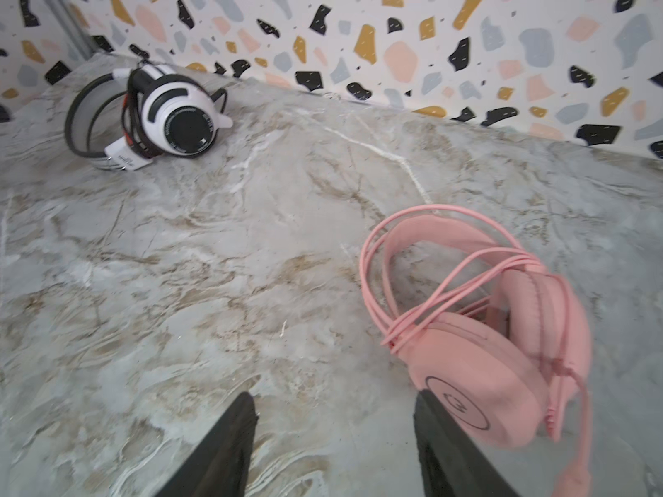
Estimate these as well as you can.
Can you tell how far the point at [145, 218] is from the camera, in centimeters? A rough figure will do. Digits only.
38

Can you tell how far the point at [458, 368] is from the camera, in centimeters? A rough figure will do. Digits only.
19

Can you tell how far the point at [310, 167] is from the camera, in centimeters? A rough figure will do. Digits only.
42

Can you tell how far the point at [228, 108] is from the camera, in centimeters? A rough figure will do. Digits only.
50

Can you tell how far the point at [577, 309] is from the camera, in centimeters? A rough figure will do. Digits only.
20

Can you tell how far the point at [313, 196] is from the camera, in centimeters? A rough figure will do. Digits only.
39

